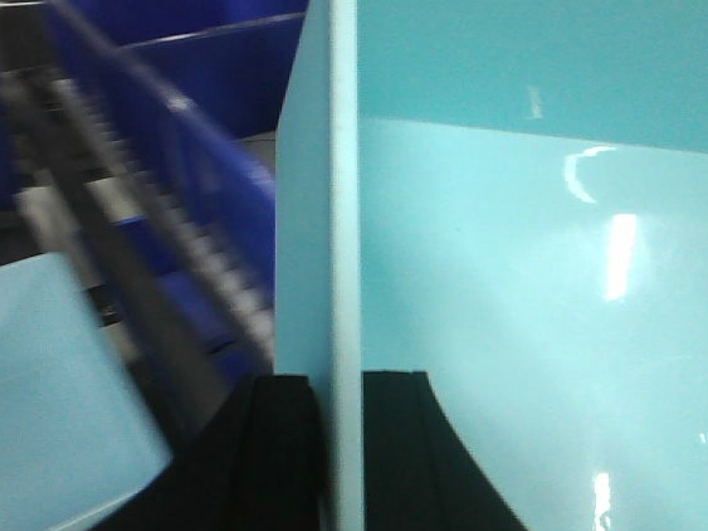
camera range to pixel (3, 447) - 46.4cm
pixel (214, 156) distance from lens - 53.8cm
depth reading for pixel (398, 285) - 21.7cm
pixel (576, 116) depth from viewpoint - 24.1cm
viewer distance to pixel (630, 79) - 23.0cm
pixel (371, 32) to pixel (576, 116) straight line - 8.9cm
